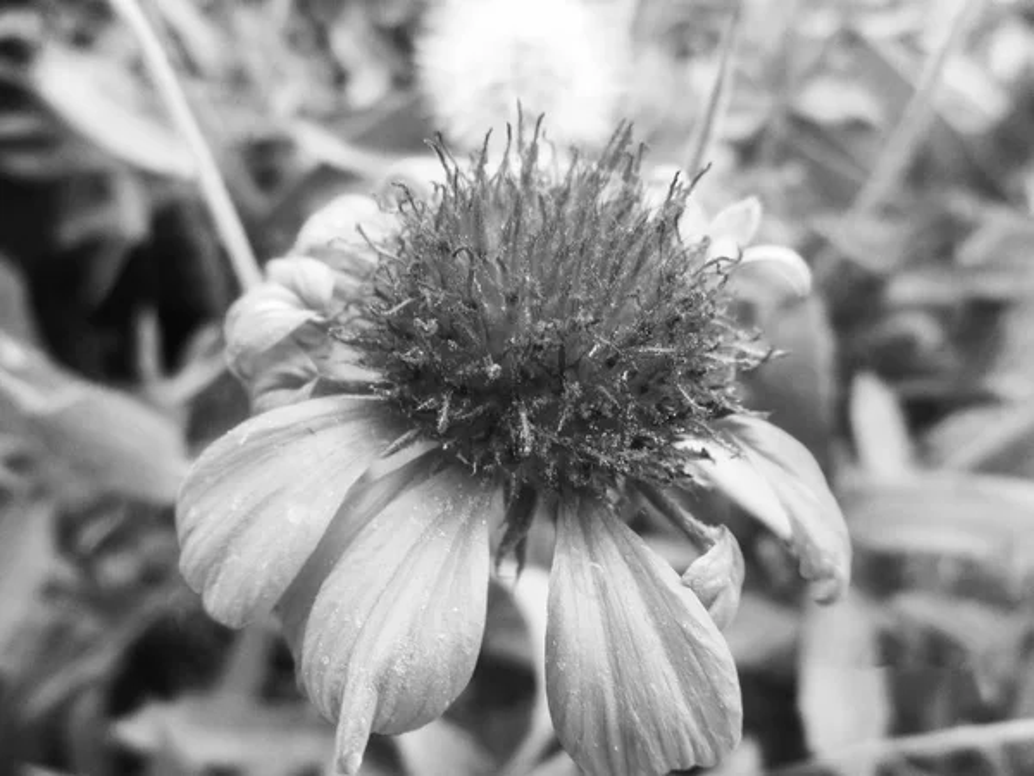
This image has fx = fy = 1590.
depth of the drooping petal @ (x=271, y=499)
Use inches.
3.9 inches
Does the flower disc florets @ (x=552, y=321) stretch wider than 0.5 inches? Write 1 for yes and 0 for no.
1
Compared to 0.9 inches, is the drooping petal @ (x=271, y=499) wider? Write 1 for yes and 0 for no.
0
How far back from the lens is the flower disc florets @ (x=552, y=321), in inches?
4.2 inches
